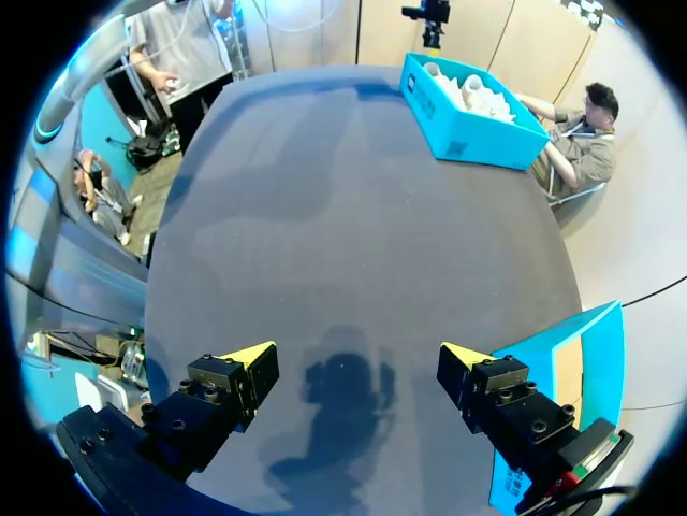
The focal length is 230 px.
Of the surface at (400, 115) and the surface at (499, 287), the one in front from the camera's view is the surface at (499, 287).
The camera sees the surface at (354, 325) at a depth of 0.323 metres.
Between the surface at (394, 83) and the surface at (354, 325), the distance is 0.753 metres.
